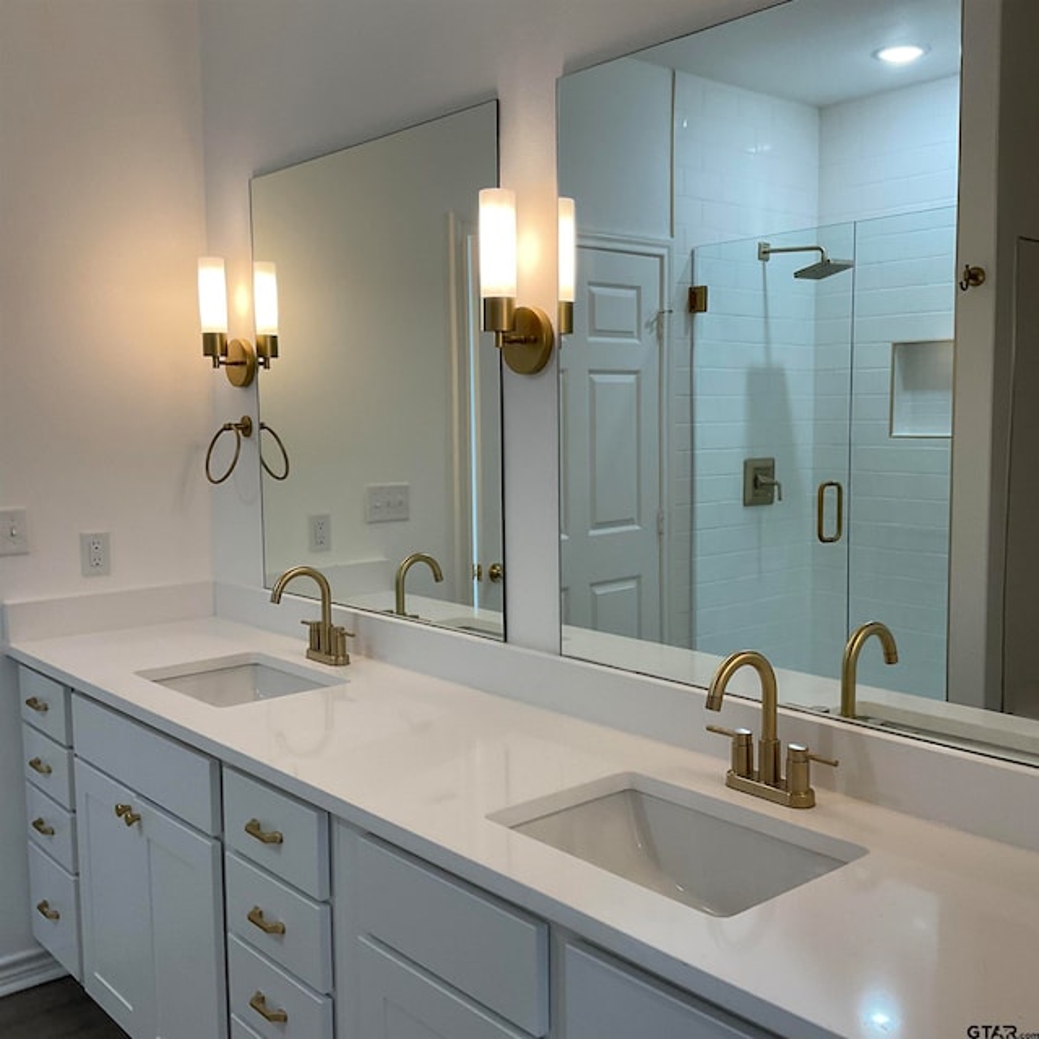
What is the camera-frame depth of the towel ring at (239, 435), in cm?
307.0
